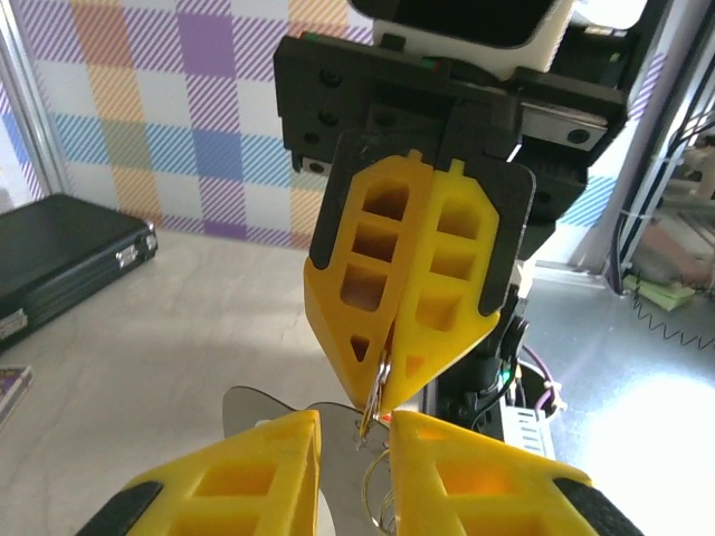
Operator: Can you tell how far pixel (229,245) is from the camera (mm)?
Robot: 749 mm.
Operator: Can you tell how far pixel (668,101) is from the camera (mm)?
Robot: 593 mm.
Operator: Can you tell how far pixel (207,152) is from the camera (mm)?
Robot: 775 mm.
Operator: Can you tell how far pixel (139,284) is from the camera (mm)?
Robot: 640 mm.
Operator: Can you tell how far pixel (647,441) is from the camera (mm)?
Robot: 470 mm.
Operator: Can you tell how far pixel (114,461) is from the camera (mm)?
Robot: 411 mm.
